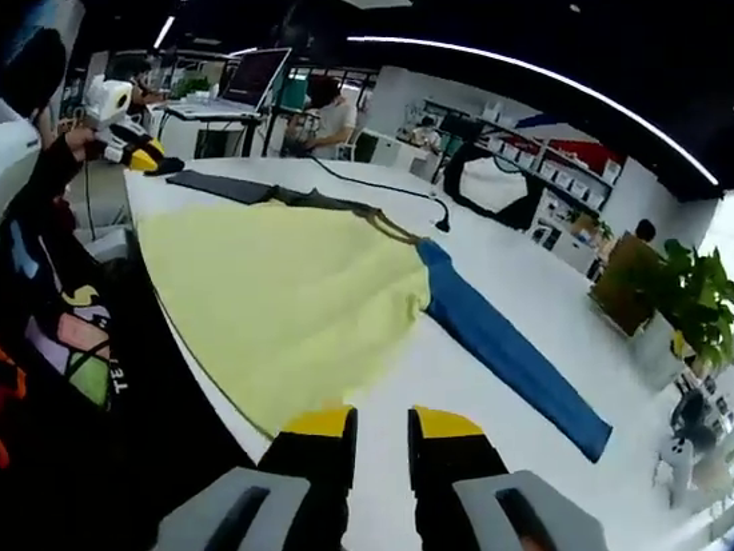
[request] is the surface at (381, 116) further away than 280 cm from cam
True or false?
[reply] True.
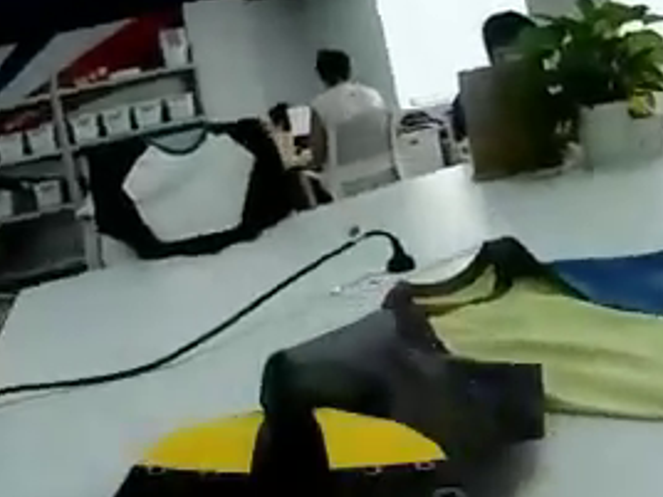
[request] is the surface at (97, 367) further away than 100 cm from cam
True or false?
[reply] False.
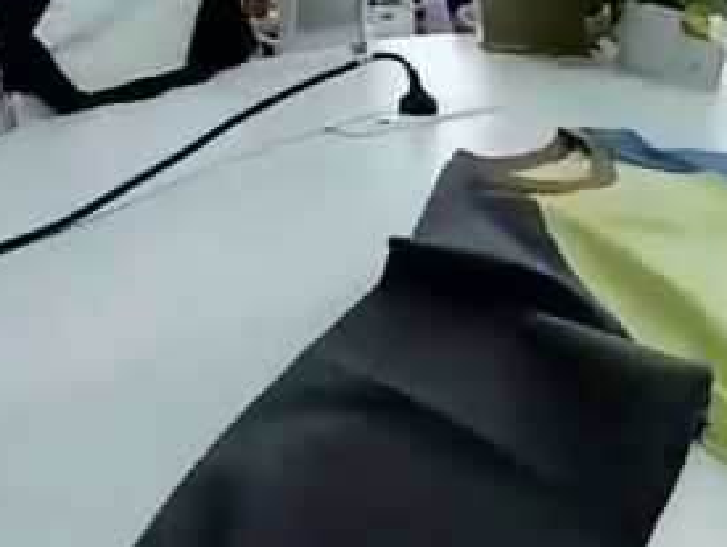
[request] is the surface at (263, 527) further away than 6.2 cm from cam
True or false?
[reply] True.
